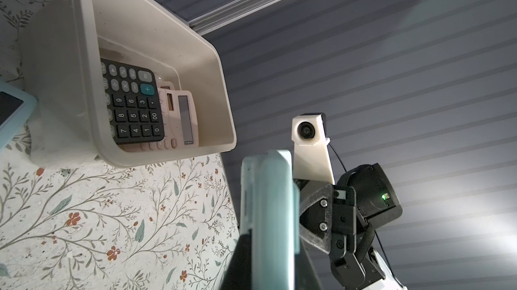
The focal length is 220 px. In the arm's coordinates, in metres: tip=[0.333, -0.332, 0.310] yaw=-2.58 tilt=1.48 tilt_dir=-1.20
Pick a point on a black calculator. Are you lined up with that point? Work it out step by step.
Black calculator: pixel (128, 81)
Spot straight below the gripper: left of the picture
Error right in the picture ≈ -0.029 m, ignoring height (the point only appears right of the landing spot because of the viewpoint)
Error up in the picture ≈ 0.250 m
Picture right, in the arm's axes = (cos(yaw), sin(yaw)) = (cos(-2.58), sin(-2.58)) = (-0.846, -0.533)
Picture up, in the arm's axes = (-sin(yaw), cos(yaw)) = (0.533, -0.846)
Move = error right * picture right + error up * picture up = -0.029 * (-0.846, -0.533) + 0.250 * (0.533, -0.846) = (0.158, -0.196) m
Target = tip + move = (0.333, -0.332) + (0.158, -0.196) = (0.491, -0.528) m
Length of the move = sqrt(0.158^2 + (-0.196)^2) = 0.252 m
Lined up (within 0.02 m)? 0.252 >= 0.02, so no
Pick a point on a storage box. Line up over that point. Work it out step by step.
Storage box: pixel (103, 19)
Spot straight below the gripper: left of the picture
Error right in the picture ≈ -0.108 m, ignoring height (the point only appears right of the landing spot because of the viewpoint)
Error up in the picture ≈ 0.277 m
Picture right, in the arm's axes = (cos(yaw), sin(yaw)) = (cos(-2.58), sin(-2.58)) = (-0.846, -0.533)
Picture up, in the arm's axes = (-sin(yaw), cos(yaw)) = (0.533, -0.846)
Move = error right * picture right + error up * picture up = -0.108 * (-0.846, -0.533) + 0.277 * (0.533, -0.846) = (0.239, -0.177) m
Target = tip + move = (0.333, -0.332) + (0.239, -0.177) = (0.572, -0.509) m
Length of the move = sqrt(0.239^2 + (-0.177)^2) = 0.297 m
Already lined up (within 0.02 m)? 0.297 >= 0.02, so no
